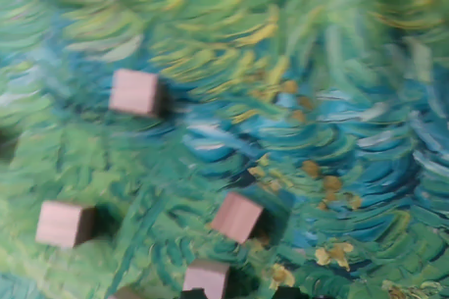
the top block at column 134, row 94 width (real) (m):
0.034
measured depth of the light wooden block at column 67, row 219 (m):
0.326
